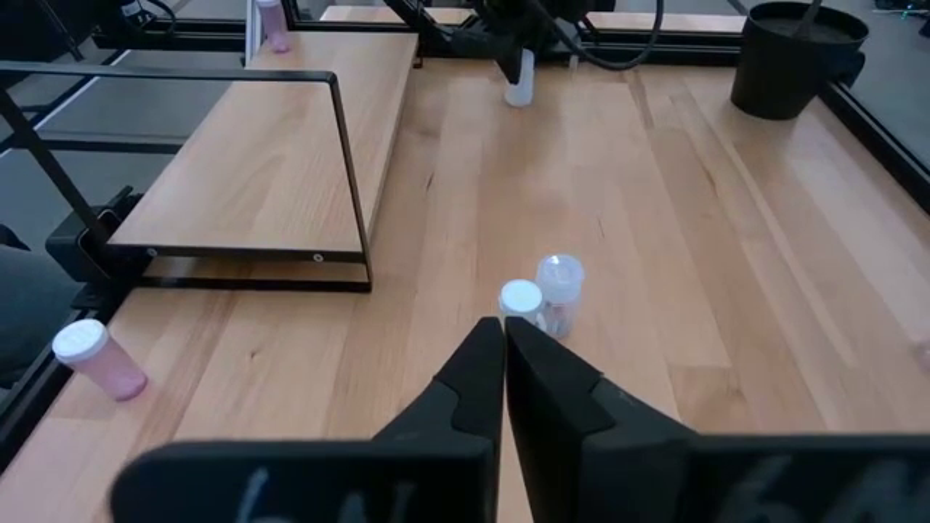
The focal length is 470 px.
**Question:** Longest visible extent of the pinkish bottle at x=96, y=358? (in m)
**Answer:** ~0.064 meters

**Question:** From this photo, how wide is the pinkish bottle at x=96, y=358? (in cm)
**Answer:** ~2.7 centimeters

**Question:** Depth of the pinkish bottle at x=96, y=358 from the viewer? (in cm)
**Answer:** ~28.3 centimeters

